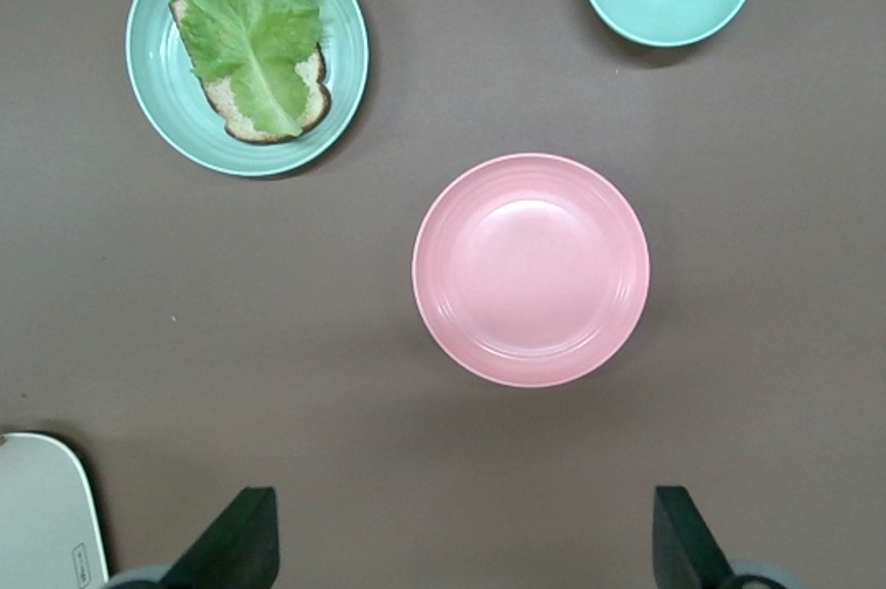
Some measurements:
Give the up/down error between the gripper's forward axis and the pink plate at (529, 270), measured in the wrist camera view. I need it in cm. Jog 2 centimetres up.
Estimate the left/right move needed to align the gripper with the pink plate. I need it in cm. About 3 centimetres to the right, I think.
